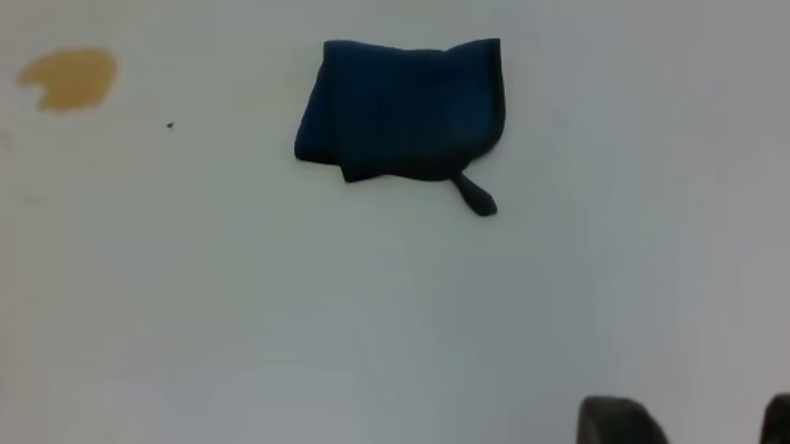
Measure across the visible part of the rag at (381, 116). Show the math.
True span ~ 12.9 cm
Edge pixels: (306, 109), (504, 129)
Span in pixels = sqrt((504 - 306)**2 + (129 - 109)**2) = 199 px
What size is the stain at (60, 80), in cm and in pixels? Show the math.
True span ~ 7.0 cm
Edge pixels: (16, 80), (114, 80)
Span in pixels = 114 - 16 = 98 px
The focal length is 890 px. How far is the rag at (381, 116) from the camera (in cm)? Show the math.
Distance = focal length * true span / span in pixels = 890 * 12.9 / 199 = 57.7 cm
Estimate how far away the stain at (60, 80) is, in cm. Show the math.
Distance = focal length * true span / span in pixels = 890 * 7.0 / 98 = 63.6 cm
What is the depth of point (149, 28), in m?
0.662
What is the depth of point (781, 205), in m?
0.545
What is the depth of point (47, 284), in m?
0.545
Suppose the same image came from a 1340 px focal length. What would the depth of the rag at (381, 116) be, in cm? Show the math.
Distance = focal length * true span / span in pixels = 1340 * 12.9 / 199 = 86.9 cm
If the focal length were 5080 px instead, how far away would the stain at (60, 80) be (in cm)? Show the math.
Distance = focal length * true span / span in pixels = 5080 * 7.0 / 98 = 362.9 cm
